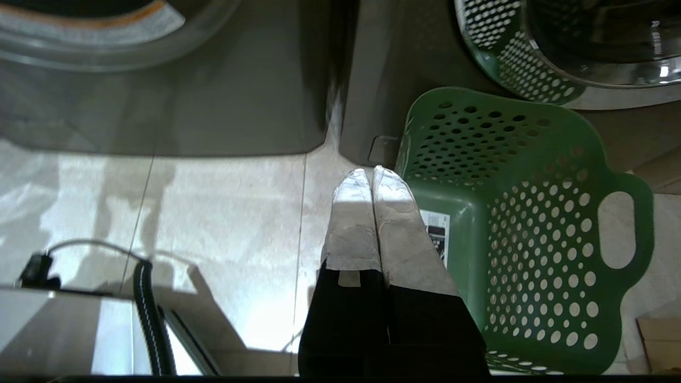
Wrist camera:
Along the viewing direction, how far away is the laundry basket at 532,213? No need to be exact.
61 centimeters

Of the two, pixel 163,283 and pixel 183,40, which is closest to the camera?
pixel 183,40

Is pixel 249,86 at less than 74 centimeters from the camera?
yep

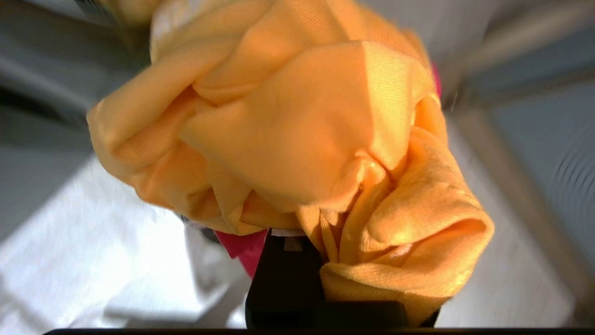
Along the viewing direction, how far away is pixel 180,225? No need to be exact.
68 centimeters

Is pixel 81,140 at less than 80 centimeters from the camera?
yep

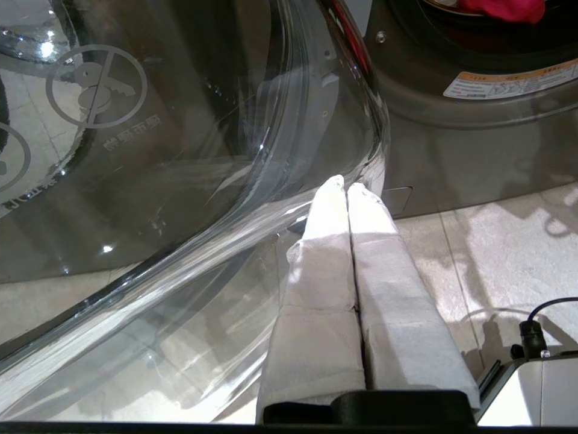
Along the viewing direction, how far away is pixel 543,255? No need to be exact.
75 centimeters

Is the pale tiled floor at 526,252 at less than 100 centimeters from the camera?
yep

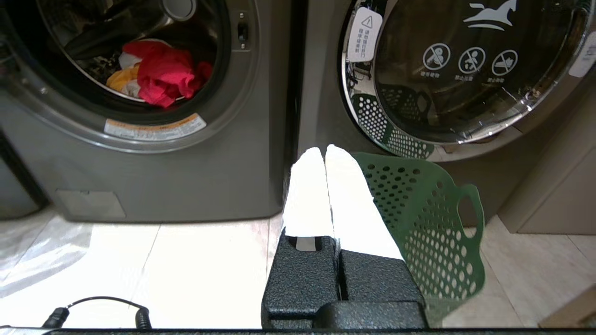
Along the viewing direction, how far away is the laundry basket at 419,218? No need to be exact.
83 centimeters

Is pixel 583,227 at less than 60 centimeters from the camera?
nope

